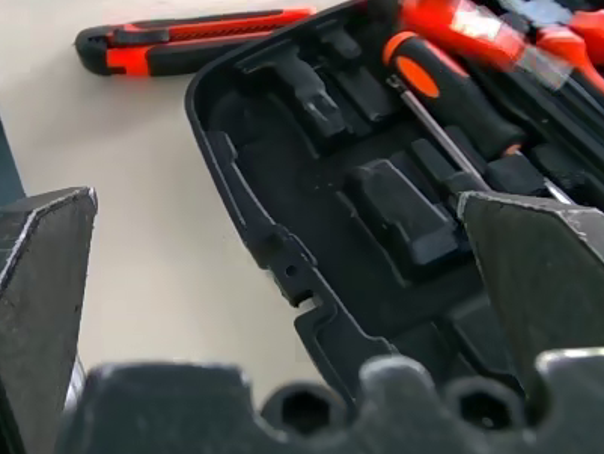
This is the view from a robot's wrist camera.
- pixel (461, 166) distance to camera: 24.7 cm
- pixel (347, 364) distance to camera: 21.1 cm
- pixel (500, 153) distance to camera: 24.9 cm
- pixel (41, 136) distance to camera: 29.4 cm
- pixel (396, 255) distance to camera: 23.2 cm
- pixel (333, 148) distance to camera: 26.1 cm
